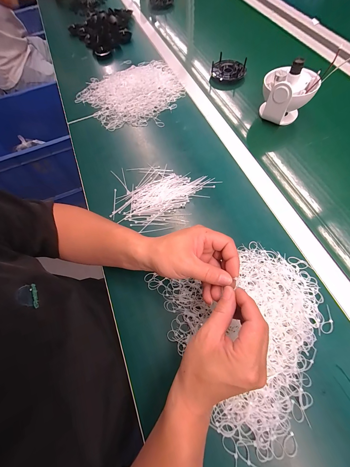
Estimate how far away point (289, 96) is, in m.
0.42
